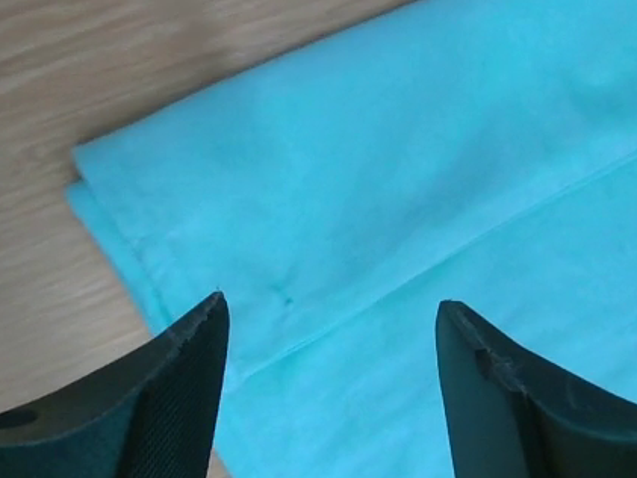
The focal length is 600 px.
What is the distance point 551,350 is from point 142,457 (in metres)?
0.292

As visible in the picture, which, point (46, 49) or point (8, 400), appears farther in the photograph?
point (8, 400)

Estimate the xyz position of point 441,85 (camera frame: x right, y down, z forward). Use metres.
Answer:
(0.056, -0.070, 0.268)

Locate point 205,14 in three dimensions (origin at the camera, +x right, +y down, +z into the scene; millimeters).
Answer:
(-45, -90, 239)

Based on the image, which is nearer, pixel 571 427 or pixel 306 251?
pixel 571 427

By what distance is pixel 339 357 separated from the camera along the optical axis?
11.84 inches

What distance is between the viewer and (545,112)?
28.3 centimetres

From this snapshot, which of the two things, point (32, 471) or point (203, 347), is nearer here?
point (32, 471)

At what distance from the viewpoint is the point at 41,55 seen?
23.1 centimetres

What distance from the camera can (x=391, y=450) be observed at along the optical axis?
1.063 feet

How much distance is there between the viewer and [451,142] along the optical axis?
0.278 metres

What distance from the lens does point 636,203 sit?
0.312 meters

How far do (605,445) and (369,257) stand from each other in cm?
22.8

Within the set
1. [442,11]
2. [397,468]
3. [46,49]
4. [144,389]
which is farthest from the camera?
[397,468]

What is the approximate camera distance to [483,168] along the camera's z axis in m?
0.285

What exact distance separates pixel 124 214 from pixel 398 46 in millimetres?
136

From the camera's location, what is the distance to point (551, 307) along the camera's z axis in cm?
32.0

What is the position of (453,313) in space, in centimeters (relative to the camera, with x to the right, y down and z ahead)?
(3.0, 1.6, 13.0)

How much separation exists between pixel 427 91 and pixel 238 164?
0.091 metres

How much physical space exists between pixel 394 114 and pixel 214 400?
0.567 ft

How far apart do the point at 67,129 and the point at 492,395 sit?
207 mm

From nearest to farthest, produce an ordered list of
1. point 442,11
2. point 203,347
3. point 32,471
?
point 32,471 → point 203,347 → point 442,11

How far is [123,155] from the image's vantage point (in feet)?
0.773
